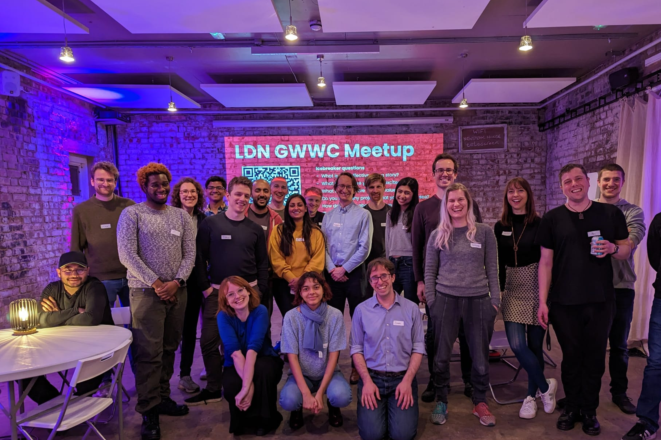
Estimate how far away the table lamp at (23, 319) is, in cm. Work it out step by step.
Edge pixels: (23, 298), (23, 335)
Physical span ≈ 21.3 cm
Span in the image = 335 - 298 = 37 px
Focal length ≈ 420 px
Depth = focal length × physical span / span in the image = 420 × 21.3 / 37 = 241.8 cm
